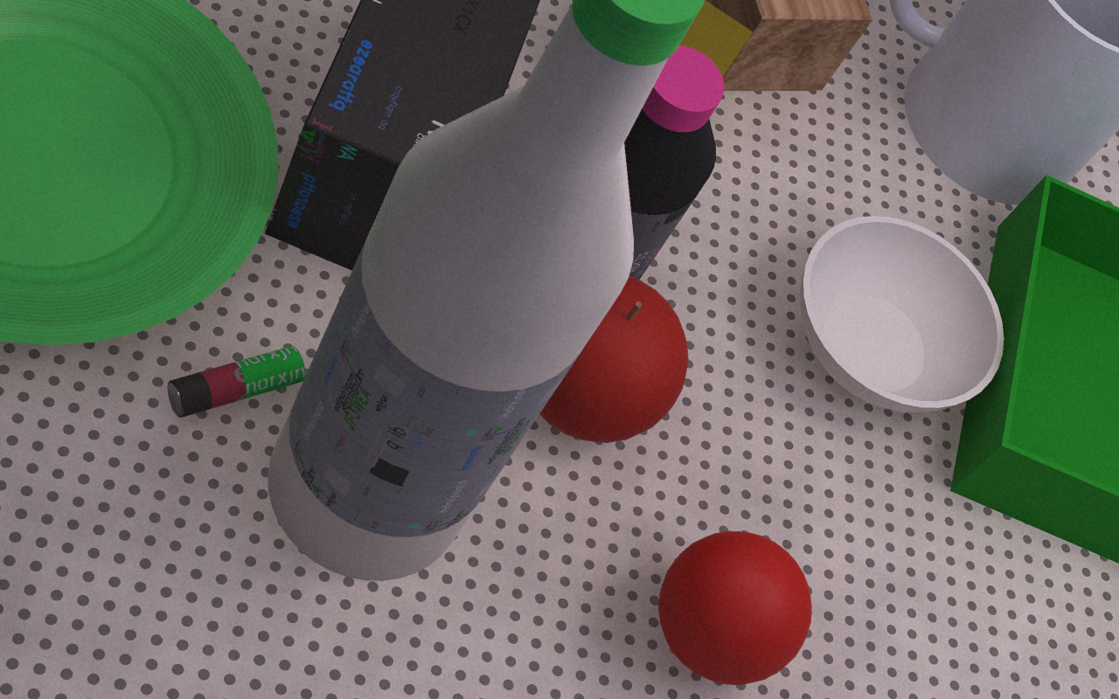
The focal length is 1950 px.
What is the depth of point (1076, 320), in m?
0.89
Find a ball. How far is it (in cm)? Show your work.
Position in the image: (735, 607)
Opposite edges: (658, 608), (811, 608)
Size in the image = 811 - 658 = 153 px
Actual size: about 5.6 cm
Distance from the camera = focal length * actual size / size in the image = 1950 * 5.6 / 153 = 71.4 cm
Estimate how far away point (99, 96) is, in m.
0.78
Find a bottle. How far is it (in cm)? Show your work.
Position in the image: (471, 300)
Opposite edges: (374, 221), (599, 322)
Size in the image = sqrt((599 - 374)^2 + (322 - 221)^2) = 247 px
Actual size: about 7.3 cm
Distance from the camera = focal length * actual size / size in the image = 1950 * 7.3 / 247 = 57.6 cm
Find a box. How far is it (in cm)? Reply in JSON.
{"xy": [389, 108], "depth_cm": 72.7}
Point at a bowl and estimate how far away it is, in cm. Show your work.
Position in the image: (900, 315)
Opposite edges: (820, 238), (976, 394)
Size in the image = sqrt((976 - 820)^2 + (394 - 238)^2) = 221 px
Actual size: about 9.1 cm
Distance from the camera = focal length * actual size / size in the image = 1950 * 9.1 / 221 = 80.3 cm
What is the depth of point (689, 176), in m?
0.74
